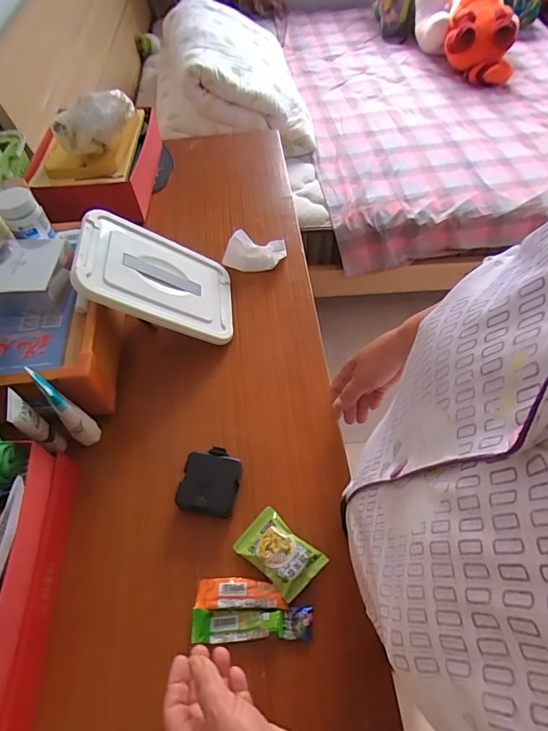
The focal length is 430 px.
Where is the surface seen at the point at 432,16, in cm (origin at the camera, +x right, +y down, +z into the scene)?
(71.2, -157.0, 193.7)

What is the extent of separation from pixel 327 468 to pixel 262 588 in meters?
0.19

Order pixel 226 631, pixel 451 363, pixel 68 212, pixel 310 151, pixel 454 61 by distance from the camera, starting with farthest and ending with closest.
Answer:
pixel 454 61 > pixel 310 151 > pixel 68 212 > pixel 226 631 > pixel 451 363

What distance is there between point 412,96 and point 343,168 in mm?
712

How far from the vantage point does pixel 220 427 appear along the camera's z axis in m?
0.63

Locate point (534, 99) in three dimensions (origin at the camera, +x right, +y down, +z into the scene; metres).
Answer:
(1.082, -1.104, 1.783)

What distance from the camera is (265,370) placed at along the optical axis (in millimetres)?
682

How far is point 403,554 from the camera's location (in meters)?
0.25

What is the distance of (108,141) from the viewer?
82.9cm

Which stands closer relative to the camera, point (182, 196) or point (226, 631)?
point (226, 631)

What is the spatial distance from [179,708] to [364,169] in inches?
60.24

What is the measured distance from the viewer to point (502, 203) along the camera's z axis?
1335 millimetres

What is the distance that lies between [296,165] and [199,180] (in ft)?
2.10

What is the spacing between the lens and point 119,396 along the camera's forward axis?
63.1 cm

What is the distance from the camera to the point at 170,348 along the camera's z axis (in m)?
0.67

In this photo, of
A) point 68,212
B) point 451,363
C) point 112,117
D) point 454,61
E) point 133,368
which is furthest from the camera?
point 454,61

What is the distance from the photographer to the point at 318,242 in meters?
1.37

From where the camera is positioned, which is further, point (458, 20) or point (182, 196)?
point (458, 20)

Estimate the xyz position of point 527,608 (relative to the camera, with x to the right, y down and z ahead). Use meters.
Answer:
(0.102, 0.098, 0.173)

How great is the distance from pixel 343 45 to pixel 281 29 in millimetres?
326

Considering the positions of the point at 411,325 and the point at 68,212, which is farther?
the point at 68,212

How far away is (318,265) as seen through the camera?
1394 mm

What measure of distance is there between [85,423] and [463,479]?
1.597 ft
